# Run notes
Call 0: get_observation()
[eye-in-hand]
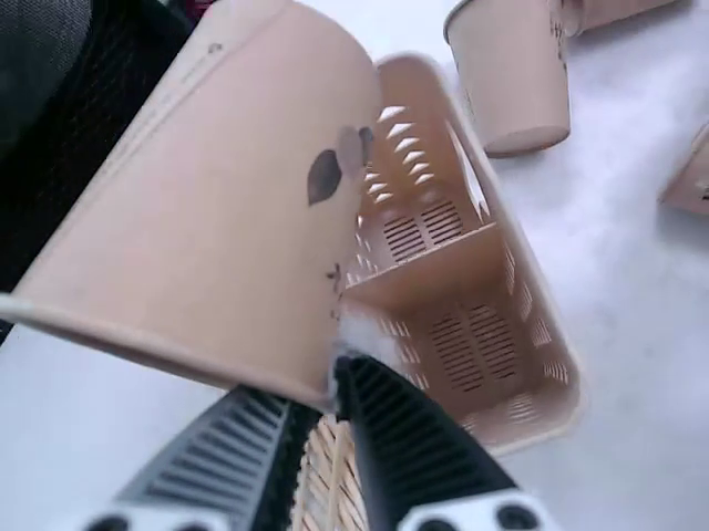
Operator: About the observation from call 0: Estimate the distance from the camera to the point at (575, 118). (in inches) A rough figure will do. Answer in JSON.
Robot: {"result_in": 13}
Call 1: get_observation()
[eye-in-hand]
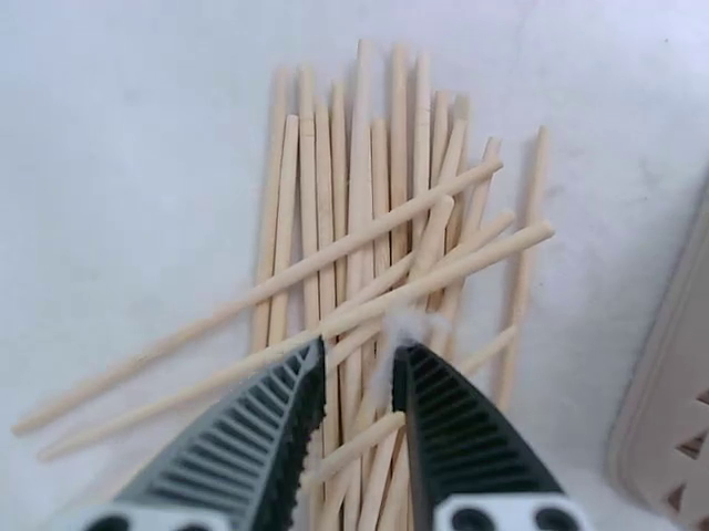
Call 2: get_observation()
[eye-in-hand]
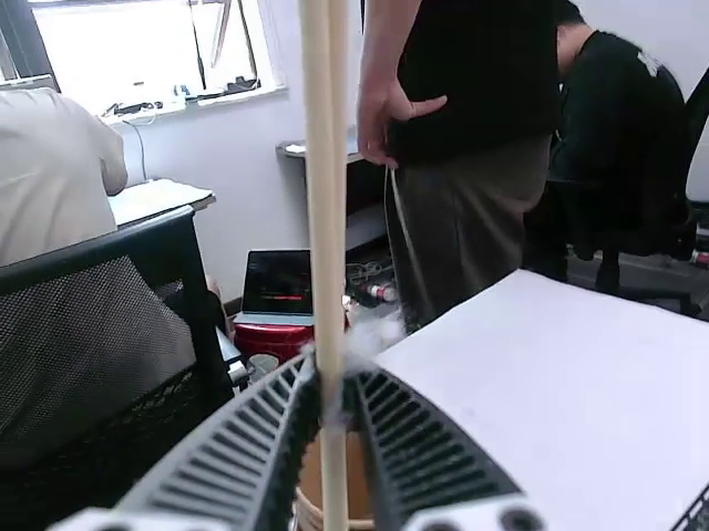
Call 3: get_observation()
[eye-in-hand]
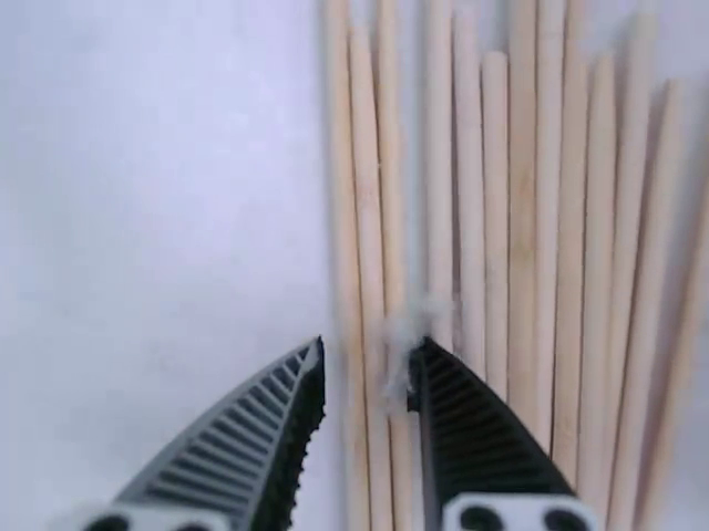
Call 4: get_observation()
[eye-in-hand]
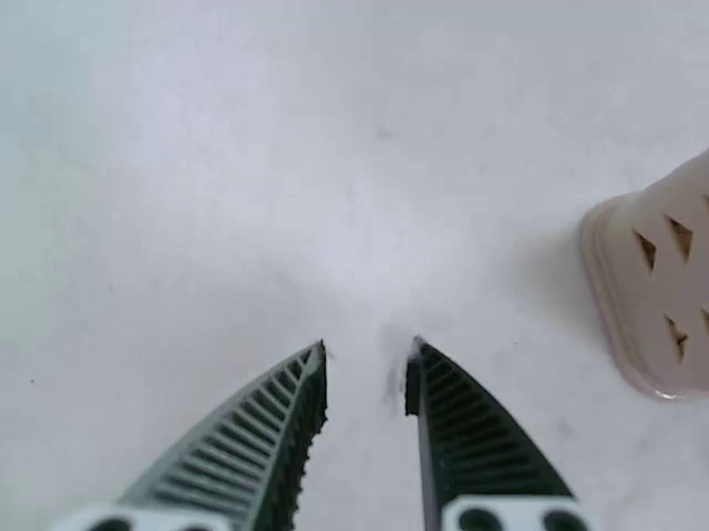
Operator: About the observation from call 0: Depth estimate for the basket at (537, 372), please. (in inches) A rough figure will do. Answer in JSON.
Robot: {"result_in": 12}
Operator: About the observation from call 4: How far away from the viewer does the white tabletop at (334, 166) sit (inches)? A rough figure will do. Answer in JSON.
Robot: {"result_in": 7}
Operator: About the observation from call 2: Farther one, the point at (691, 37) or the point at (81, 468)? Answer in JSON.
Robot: {"result": "point at (691, 37)"}
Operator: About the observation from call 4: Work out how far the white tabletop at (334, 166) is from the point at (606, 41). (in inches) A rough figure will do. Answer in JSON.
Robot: {"result_in": 5}
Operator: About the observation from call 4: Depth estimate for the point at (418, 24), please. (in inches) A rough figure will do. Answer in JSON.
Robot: {"result_in": 8}
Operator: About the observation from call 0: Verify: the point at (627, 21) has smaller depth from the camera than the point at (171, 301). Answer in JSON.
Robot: {"result": false}
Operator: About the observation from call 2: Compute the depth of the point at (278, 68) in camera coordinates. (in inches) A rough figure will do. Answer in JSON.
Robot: {"result_in": 86}
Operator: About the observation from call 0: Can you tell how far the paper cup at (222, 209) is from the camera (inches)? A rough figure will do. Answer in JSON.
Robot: {"result_in": 4}
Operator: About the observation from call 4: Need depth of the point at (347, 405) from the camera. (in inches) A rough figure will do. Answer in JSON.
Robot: {"result_in": 7}
